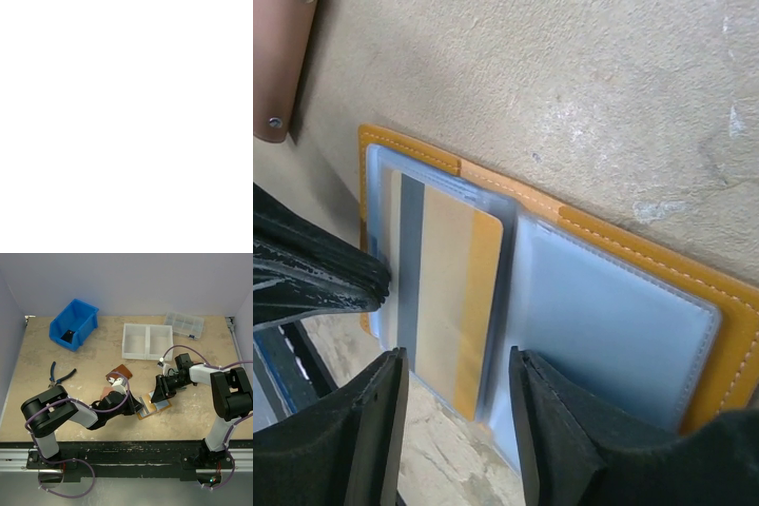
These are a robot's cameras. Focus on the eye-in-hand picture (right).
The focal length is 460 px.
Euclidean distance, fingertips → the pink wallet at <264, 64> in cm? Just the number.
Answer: 16.8
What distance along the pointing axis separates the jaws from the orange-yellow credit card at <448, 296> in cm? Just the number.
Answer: 2.8
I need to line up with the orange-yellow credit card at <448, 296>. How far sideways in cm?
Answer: 0.3 to the left
